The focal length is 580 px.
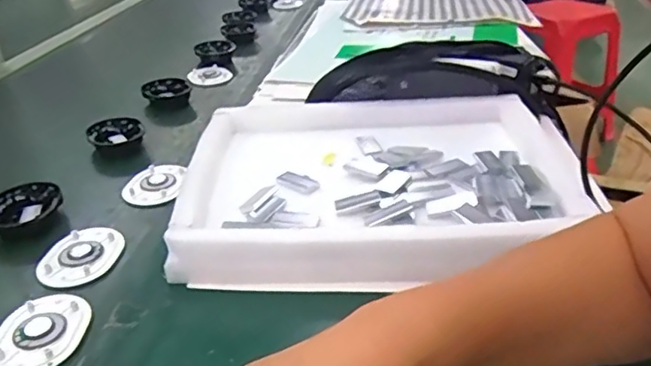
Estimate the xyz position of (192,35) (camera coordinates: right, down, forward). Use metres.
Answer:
(-0.397, -0.438, 1.711)

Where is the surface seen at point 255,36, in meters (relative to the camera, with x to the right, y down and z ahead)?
(-0.141, -0.289, 1.146)

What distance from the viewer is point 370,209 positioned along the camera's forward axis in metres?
0.53

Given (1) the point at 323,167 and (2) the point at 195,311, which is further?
(1) the point at 323,167

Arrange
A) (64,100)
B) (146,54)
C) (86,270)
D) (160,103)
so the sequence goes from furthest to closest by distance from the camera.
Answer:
(146,54)
(64,100)
(160,103)
(86,270)

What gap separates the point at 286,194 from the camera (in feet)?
1.86

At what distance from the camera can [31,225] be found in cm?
54.8

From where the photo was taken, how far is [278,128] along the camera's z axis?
698 millimetres

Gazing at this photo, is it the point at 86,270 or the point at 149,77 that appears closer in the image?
the point at 86,270

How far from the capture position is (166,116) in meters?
0.83

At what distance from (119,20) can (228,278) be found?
1134 millimetres

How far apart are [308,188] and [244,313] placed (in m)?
0.17

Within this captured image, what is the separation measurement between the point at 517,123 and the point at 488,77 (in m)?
0.07

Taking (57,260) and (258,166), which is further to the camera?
(258,166)

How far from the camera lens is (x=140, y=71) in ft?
4.82

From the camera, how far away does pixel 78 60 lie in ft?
4.08

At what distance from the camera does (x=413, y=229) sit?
0.48m

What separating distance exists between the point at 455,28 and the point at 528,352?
0.86 meters

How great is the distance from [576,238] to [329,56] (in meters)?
0.71

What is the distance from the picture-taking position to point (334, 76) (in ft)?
2.37

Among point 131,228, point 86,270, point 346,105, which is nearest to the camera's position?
point 86,270

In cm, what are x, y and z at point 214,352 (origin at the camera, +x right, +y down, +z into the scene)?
(-8.1, 12.4, 41.4)

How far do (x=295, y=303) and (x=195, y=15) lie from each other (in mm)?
1462
